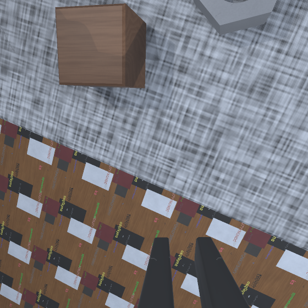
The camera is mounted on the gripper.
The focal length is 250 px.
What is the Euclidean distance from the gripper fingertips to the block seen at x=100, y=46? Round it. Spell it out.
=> Ten centimetres.
